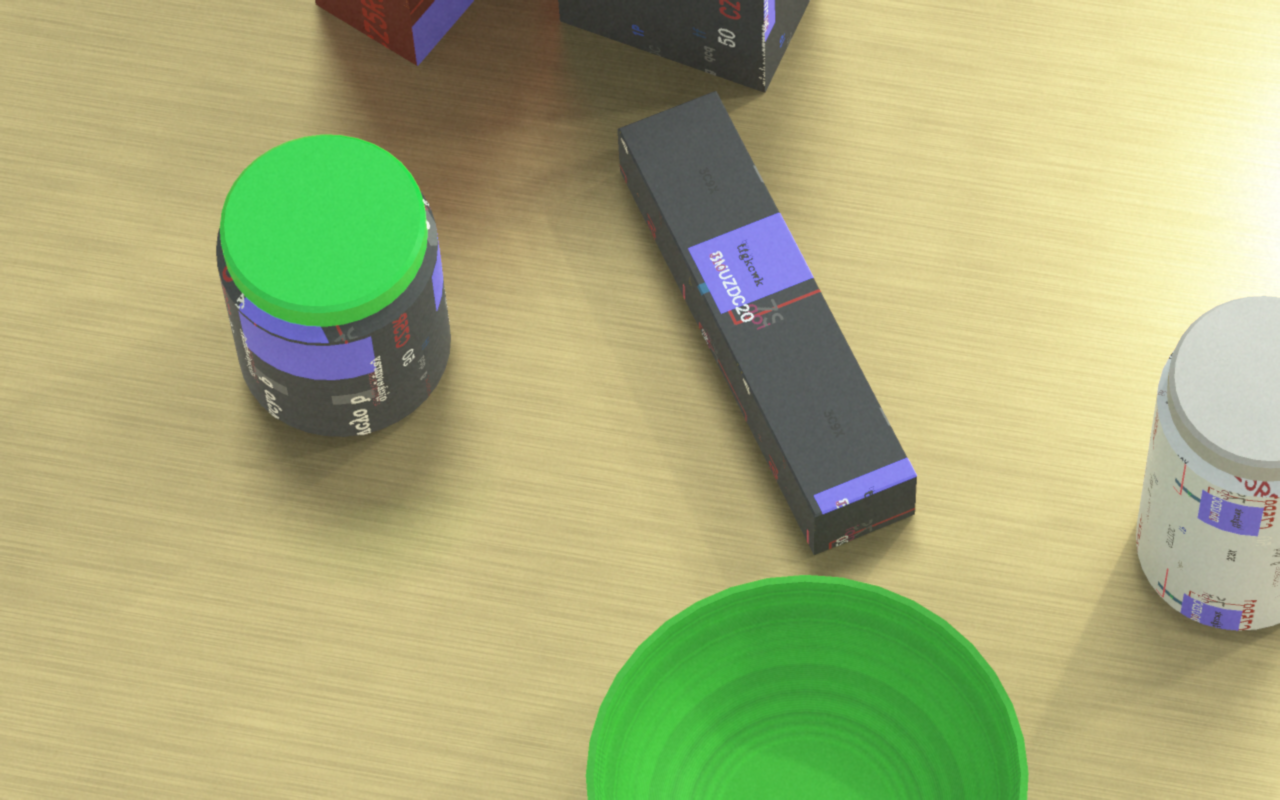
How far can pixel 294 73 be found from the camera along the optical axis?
6.429 feet

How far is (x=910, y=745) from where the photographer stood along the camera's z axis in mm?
1794

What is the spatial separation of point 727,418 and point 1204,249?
0.215 metres

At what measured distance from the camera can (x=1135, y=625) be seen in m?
1.826

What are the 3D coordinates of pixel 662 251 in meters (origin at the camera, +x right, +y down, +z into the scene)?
(0.009, -0.062, 1.908)

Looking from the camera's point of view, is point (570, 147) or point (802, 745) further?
point (570, 147)

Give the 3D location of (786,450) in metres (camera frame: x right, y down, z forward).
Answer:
(0.059, 0.020, 1.826)

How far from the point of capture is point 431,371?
186.4cm

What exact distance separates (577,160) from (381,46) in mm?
104

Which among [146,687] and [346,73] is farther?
[346,73]

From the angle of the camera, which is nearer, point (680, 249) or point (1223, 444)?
point (1223, 444)

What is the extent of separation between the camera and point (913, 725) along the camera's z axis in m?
1.795

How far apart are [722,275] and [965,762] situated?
0.760 ft

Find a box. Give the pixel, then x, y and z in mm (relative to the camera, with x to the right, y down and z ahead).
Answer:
(767,323), at (52, -31, 1854)

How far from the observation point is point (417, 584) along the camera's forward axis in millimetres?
1843

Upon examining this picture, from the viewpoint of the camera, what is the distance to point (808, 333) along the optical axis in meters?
1.851

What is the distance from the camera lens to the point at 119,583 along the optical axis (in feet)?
6.062

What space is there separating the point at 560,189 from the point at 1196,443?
346 millimetres
